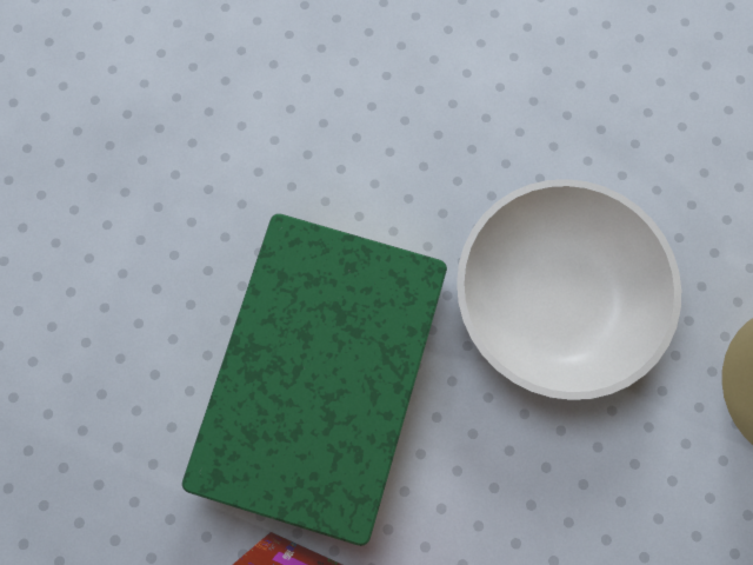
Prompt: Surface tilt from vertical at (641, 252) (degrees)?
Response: 36

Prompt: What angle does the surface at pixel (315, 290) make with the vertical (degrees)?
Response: 90

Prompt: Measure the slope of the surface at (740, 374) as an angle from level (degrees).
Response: 90

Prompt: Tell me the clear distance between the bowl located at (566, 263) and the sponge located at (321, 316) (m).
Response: 0.005

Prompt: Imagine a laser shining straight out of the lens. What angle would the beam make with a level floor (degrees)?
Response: 78

